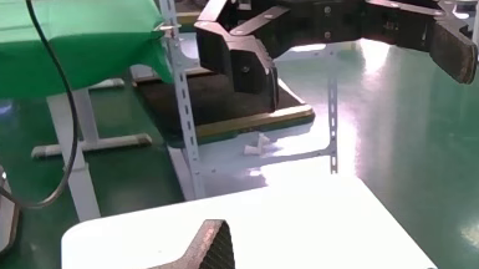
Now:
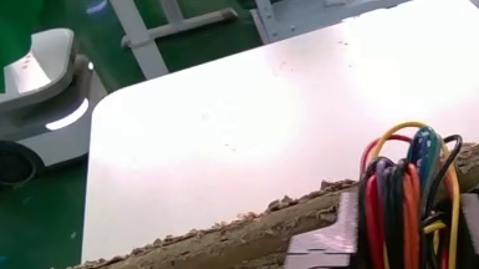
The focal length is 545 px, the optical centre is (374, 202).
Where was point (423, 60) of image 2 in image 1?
[328, 224]
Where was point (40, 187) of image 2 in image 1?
out of view
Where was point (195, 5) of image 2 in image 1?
[108, 124]
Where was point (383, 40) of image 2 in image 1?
[299, 205]
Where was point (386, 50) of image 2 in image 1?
[301, 213]
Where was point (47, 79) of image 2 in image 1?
out of view
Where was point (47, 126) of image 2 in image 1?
out of view
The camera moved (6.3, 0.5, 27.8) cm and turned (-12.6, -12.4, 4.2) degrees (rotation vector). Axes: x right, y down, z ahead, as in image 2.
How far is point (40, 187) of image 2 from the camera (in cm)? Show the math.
Match in image 1: out of view, so can't triangulate
Depth ≈ 175.7 cm
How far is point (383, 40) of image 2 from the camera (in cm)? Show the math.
Match in image 1: (299, 205)
Lens distortion: small
With the camera's turn undone = (299, 205) rotated by (12.6, 12.4, -4.2) degrees = (413, 85)
Parallax in y = 85 - 40 = 45 px
Pixels from centre = 85 - 202 = -117 px
Depth = (focal length · move down - pixels from centre · move ahead) / parallax = (545 · 0.5 - (-117) · 27.8) / 45 = (272.5 - (-3252.6)) / 45 = 3525.1 / 45 = 78.3 cm
